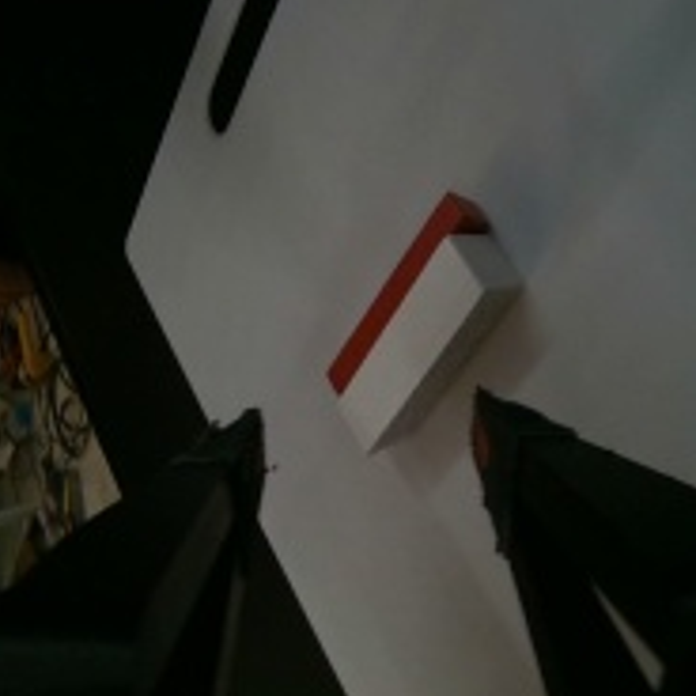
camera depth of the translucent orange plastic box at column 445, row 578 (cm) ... not visible
